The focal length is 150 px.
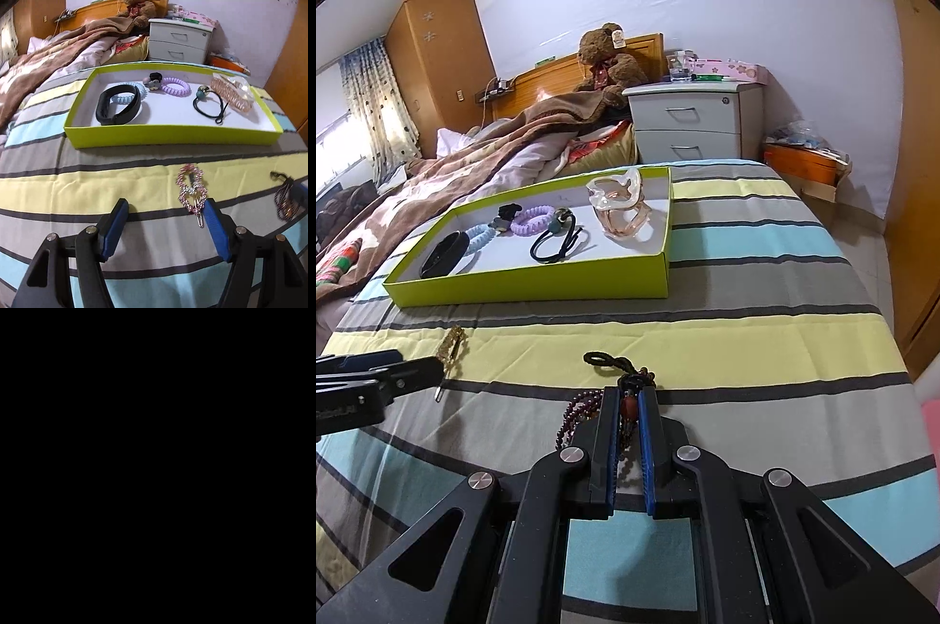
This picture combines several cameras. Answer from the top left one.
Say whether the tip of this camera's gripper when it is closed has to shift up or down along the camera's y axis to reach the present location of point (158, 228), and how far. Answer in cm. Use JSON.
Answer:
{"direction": "down", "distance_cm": 2.0}

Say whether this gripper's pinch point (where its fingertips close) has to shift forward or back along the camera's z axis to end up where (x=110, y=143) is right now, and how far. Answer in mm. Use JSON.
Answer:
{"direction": "forward", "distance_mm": 19}

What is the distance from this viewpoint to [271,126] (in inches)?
6.57

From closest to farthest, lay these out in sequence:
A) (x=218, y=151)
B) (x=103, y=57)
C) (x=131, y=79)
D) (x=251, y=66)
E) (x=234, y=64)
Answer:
(x=218, y=151), (x=131, y=79), (x=103, y=57), (x=234, y=64), (x=251, y=66)

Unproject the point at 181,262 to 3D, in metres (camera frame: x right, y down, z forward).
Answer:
(0.021, 0.089, 0.094)

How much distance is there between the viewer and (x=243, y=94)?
6.71 inches

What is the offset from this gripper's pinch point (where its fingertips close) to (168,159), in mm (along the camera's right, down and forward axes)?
(5, -37, 21)

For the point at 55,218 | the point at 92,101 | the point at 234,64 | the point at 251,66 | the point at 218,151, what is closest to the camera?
the point at 55,218

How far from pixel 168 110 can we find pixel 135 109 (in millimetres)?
48

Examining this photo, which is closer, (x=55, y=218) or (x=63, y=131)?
(x=55, y=218)

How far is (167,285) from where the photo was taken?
82mm

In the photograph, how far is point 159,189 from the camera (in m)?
0.131

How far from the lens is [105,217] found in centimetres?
8.7

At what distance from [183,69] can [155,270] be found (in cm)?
28.0

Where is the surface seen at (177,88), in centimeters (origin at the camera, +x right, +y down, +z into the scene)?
(3.7, -10.9, 22.1)

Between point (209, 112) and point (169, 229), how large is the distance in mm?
163

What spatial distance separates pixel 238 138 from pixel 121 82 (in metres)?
0.199

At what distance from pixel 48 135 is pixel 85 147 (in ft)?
0.242

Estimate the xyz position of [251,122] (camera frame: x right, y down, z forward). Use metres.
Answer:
(0.155, -0.053, 0.192)

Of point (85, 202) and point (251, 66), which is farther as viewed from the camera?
point (251, 66)

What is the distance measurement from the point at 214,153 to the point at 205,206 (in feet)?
0.226

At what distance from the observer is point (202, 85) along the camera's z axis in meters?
0.239

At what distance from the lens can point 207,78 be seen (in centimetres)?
23.3

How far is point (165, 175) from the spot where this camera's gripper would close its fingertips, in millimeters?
24

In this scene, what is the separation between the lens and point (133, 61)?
774mm

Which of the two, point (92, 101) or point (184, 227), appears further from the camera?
point (92, 101)

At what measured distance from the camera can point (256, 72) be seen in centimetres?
94.6
